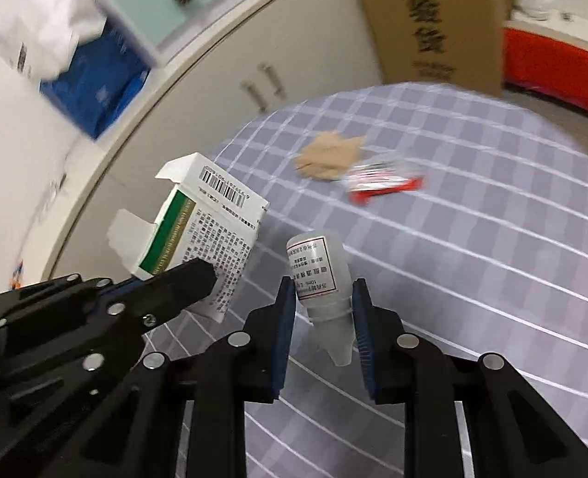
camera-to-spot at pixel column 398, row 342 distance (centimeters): 7.2
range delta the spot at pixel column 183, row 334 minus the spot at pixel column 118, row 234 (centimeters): 16.9
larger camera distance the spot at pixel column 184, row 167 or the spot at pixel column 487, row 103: spot at pixel column 487, row 103
